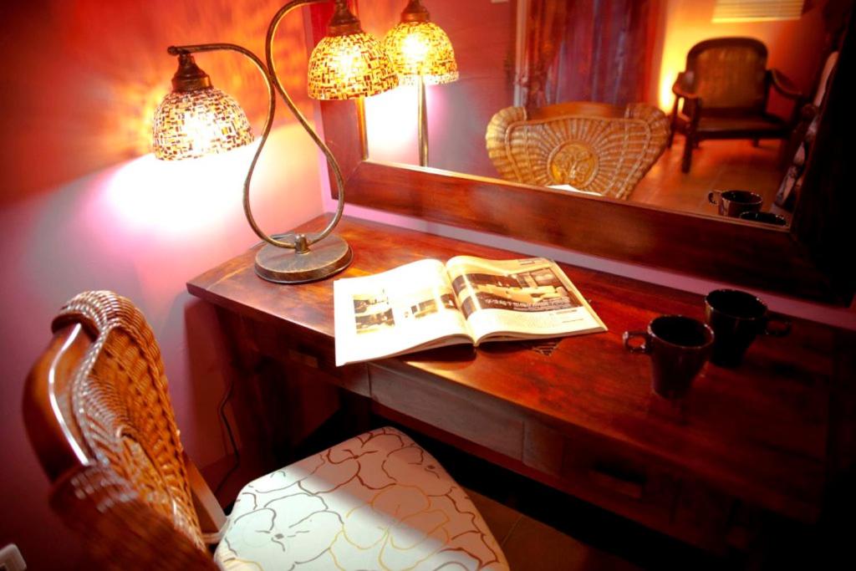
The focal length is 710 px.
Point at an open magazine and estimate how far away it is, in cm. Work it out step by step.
Pixel: (456, 308)
Opposite edges: (335, 318), (582, 297)
Span in pixels = √((582 − 335)² + (318 − 297)²) = 248 px
True span ≈ 38.0 cm
Depth = focal length × true span / span in pixels = 710 × 38.0 / 248 = 108.8 cm
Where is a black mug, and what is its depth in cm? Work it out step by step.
Pixel: (673, 352)
Opposite edges: (673, 398), (674, 315)
Span in pixels = √((674 − 673)² + (398 − 315)²) = 83 px
True span ≈ 10.5 cm
Depth = focal length × true span / span in pixels = 710 × 10.5 / 83 = 89.8 cm
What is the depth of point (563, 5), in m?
1.097
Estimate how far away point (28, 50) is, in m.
0.988
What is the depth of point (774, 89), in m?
0.996
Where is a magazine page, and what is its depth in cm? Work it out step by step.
Pixel: (518, 298)
Opposite edges: (451, 282), (605, 326)
Span in pixels = √((605 − 451)² + (326 − 282)²) = 160 px
True span ≈ 24.8 cm
Depth = focal length × true span / span in pixels = 710 × 24.8 / 160 = 110.0 cm
